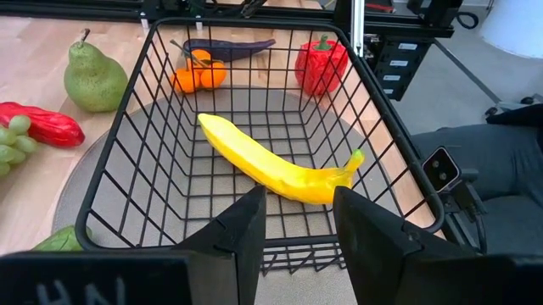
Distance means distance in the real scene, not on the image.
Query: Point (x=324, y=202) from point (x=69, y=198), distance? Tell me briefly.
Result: approx 28.0 centimetres
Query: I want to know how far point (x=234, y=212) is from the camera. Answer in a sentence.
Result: The camera is 8.0 centimetres from point (x=234, y=212).
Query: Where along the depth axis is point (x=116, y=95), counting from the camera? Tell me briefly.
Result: Close to 37.7 centimetres.
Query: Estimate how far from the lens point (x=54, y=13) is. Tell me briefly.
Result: About 55.2 centimetres.
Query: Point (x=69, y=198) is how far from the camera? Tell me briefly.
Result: Somewhere near 30.1 centimetres.
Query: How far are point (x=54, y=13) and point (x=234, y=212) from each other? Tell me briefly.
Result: Around 71.0 centimetres, point to point.
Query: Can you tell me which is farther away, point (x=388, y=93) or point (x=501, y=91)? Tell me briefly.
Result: Farther: point (x=501, y=91)
